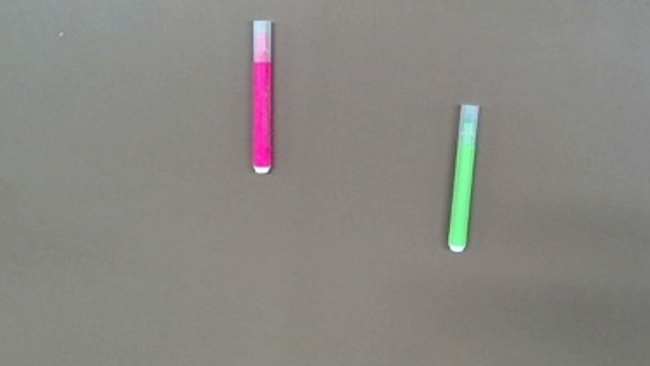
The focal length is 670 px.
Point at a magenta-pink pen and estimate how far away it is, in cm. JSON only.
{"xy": [261, 28], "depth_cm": 57.8}
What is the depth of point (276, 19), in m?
0.58
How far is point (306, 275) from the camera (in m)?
0.62
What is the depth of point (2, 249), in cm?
61.6
